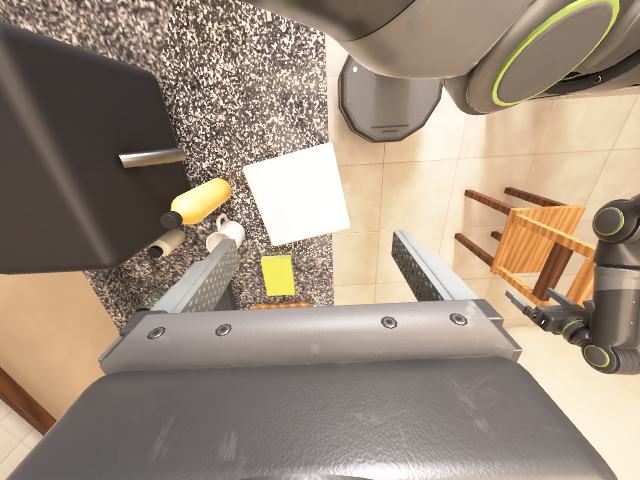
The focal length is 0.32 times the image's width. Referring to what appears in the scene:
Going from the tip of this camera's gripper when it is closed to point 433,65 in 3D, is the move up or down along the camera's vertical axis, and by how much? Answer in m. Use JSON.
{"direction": "up", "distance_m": 0.109}

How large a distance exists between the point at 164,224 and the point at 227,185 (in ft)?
0.81

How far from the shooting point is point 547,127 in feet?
4.70

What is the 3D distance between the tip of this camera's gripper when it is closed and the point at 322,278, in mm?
666

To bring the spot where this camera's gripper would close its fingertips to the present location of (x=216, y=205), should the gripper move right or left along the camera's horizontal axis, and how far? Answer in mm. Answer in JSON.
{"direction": "left", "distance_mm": 259}

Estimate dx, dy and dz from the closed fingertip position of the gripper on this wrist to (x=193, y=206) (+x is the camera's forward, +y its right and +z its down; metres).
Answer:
(0.319, -0.266, -0.076)

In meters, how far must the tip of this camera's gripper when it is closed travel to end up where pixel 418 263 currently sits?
0.07

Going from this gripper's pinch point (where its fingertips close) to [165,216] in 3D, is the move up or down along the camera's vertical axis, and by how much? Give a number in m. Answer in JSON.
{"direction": "up", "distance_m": 0.050}

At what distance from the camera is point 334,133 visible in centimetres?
143.9

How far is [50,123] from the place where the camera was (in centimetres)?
31.8

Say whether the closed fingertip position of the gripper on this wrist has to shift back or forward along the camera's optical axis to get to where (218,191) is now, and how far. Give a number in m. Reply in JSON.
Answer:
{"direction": "forward", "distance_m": 0.425}

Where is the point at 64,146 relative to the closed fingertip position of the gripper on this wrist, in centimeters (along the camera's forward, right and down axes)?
(17.0, -37.2, -14.3)

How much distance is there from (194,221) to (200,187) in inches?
4.03

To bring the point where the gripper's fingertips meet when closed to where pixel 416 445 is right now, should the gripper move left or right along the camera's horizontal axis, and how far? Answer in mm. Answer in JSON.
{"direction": "right", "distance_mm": 21}

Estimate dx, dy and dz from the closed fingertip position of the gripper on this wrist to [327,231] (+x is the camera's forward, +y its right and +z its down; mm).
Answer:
(550, 27, -32)

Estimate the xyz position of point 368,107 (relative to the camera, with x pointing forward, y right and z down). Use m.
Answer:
(1.152, 0.247, -0.674)

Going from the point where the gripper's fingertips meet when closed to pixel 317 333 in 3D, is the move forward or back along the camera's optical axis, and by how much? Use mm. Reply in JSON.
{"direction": "back", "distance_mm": 98}

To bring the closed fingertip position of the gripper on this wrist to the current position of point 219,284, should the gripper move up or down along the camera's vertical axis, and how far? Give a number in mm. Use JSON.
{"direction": "down", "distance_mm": 21}

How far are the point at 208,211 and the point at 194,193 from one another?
0.05m

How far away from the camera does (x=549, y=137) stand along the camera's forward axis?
1.46 m
